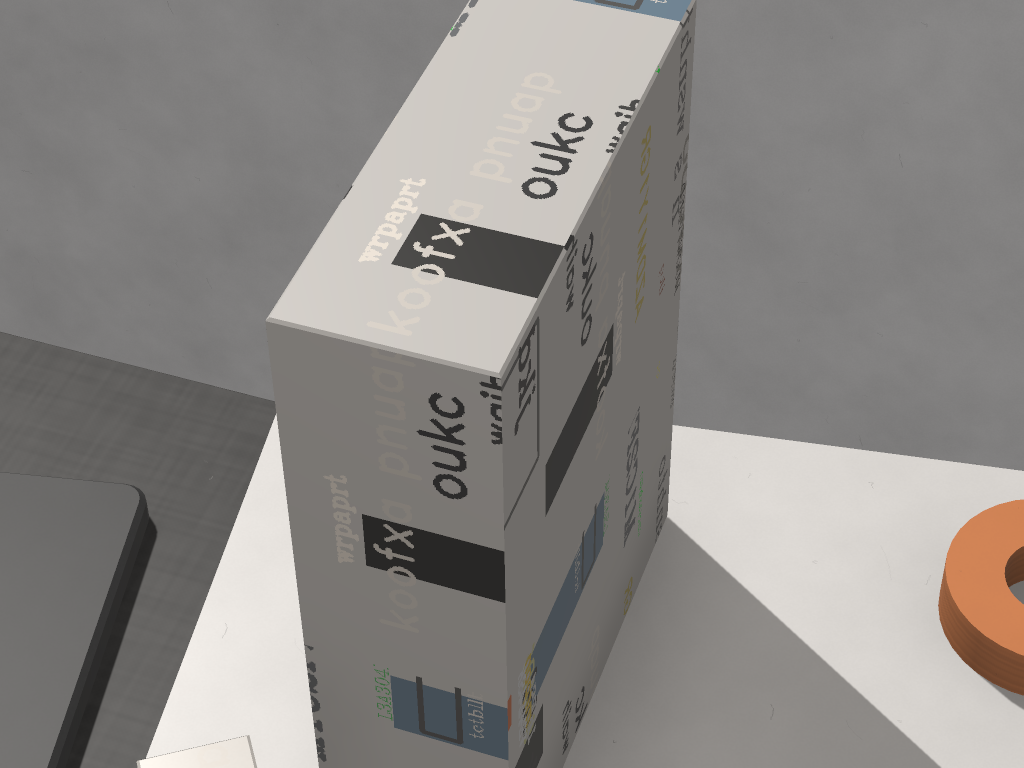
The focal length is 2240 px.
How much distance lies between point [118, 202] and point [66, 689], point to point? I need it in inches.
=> 25.2 inches
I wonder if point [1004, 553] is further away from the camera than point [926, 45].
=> no
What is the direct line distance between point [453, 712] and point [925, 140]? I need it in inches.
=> 21.8 inches
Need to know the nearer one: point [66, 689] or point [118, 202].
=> point [66, 689]
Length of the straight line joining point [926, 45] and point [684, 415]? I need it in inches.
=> 11.8 inches
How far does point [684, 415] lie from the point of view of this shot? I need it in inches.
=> 49.8 inches
